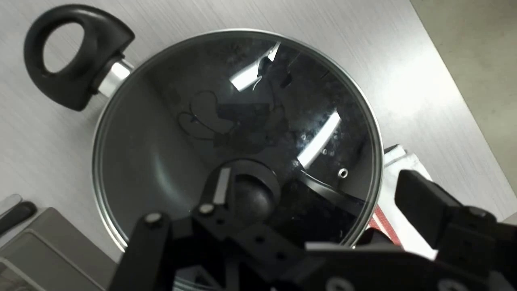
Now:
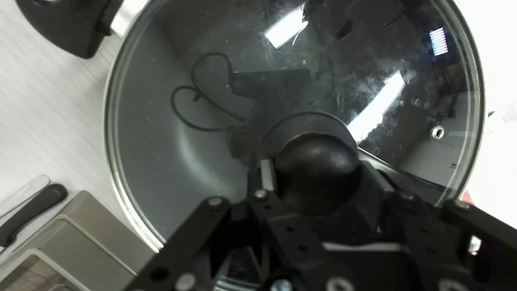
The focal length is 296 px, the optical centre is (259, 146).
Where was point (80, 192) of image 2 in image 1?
[48, 209]
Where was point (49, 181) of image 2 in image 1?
[21, 199]
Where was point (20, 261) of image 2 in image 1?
out of view
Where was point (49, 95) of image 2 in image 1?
[22, 127]
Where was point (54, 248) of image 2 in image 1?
[20, 258]
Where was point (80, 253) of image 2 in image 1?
[43, 262]
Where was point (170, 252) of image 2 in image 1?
on the gripper
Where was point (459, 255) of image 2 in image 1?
on the gripper
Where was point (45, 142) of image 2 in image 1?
[18, 166]
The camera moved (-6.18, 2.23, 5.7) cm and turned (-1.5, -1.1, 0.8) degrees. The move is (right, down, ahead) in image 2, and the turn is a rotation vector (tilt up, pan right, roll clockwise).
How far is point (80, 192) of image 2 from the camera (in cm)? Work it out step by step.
Match in image 1: (48, 209)
Lens distortion: small
Corrected for the turn = (48, 209) rotated by (1.5, 1.1, -0.8) degrees = (58, 203)
Parallax in x = 58 − 80 = -22 px
Pixels from centre = 58 − 259 = -201 px
Depth = (focal length × move right − pixels from centre × move ahead) ÷ parallax = (296 × (-6.18) − (-201) × 5.7) ÷ (-22) = (-1829.28 − (-1145.7)) ÷ (-22) = -683.58 ÷ (-22) = 31.1 cm
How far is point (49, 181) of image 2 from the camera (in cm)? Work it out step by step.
Match in image 1: (21, 199)
Lens distortion: small
Corrected for the turn = (21, 199) rotated by (1.5, 1.1, -0.8) degrees = (32, 194)
Parallax in x = 32 − 49 = -17 px
Pixels from centre = 32 − 259 = -227 px
Depth = (focal length × move right − pixels from centre × move ahead) ÷ parallax = (296 × (-6.18) − (-227) × 5.7) ÷ (-17) = (-1829.28 − (-1293.9)) ÷ (-17) = -535.38 ÷ (-17) = 31.5 cm
